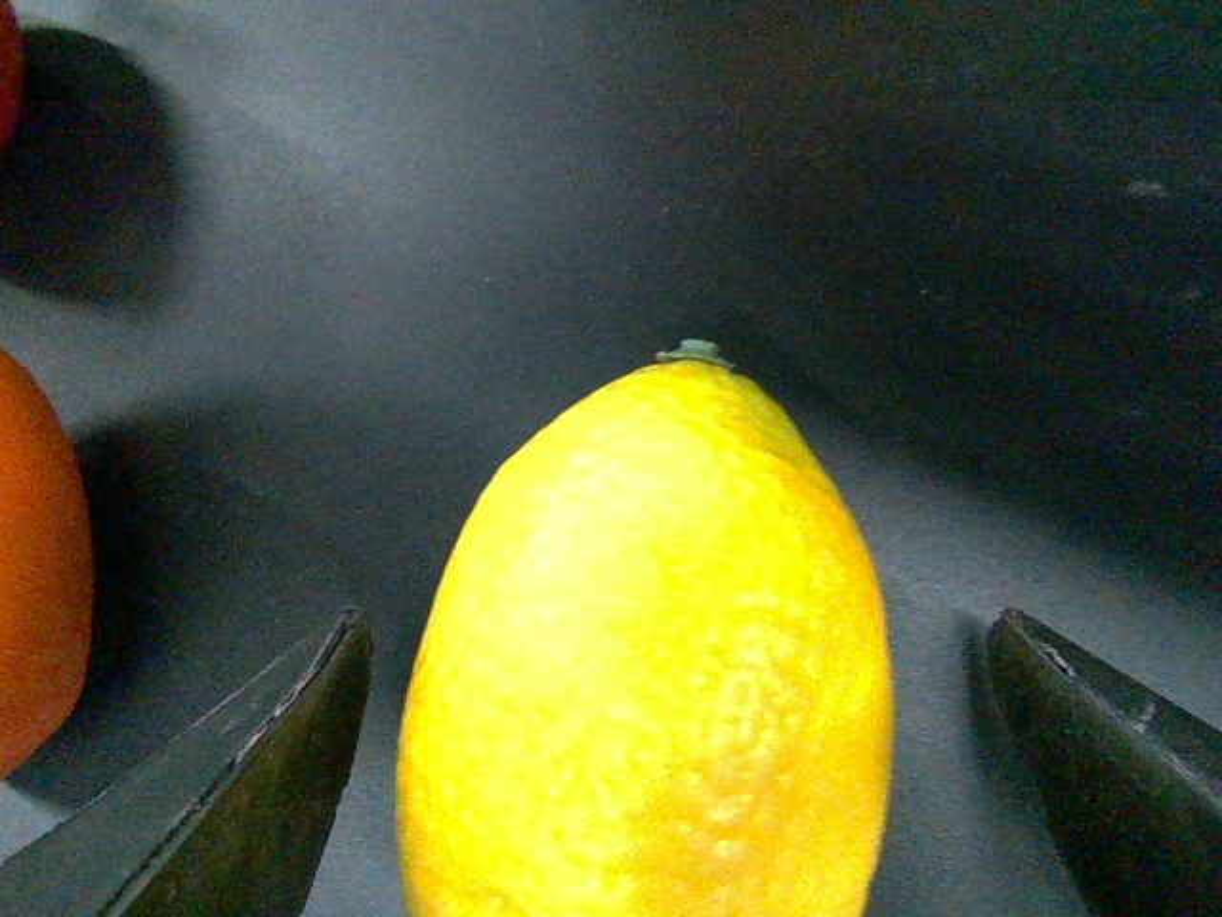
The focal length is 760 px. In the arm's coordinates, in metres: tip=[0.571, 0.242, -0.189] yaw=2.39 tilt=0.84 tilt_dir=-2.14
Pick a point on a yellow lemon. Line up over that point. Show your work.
Yellow lemon: pixel (650, 650)
Where the gripper would land: (669, 639)
Error right in the picture ≈ 0.002 m
Error up in the picture ≈ -0.004 m
Picture right, in the arm's axes = (cos(yaw), sin(yaw)) = (cos(2.39), sin(2.39)) = (-0.731, 0.683)
Picture up, in the arm's axes = (-sin(yaw), cos(yaw)) = (-0.683, -0.731)
Move = error right × picture right + error up × picture up = 0.002 × (-0.731, 0.683) + (-0.004) × (-0.683, -0.731) = (0.001, 0.004) m
Target = tip + move = (0.571, 0.242) + (0.001, 0.004) = (0.572, 0.246) m
Distance to move = √(0.001² + 0.004²) = 0.004 m
Lined up already (within 0.02 m)? 0.004 < 0.02, so yes
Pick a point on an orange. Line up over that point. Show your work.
Orange: pixel (29, 554)
Where the gripper would land: (669, 639)
Error right in the picture ≈ -0.092 m
Error up in the picture ≈ 0.010 m
Picture right, in the arm's axes = (cos(yaw), sin(yaw)) = (cos(2.39), sin(2.39)) = (-0.731, 0.683)
Picture up, in the arm's axes = (-sin(yaw), cos(yaw)) = (-0.683, -0.731)
Move = error right × picture right + error up × picture up = -0.092 × (-0.731, 0.683) + 0.010 × (-0.683, -0.731) = (0.060, -0.070) m
Target = tip + move = (0.571, 0.242) + (0.060, -0.070) = (0.631, 0.172) m
Distance to move = √(0.060² + (-0.070)²) = 0.092 m
Lined up already (within 0.02 m)? 0.092 ≥ 0.02, so no
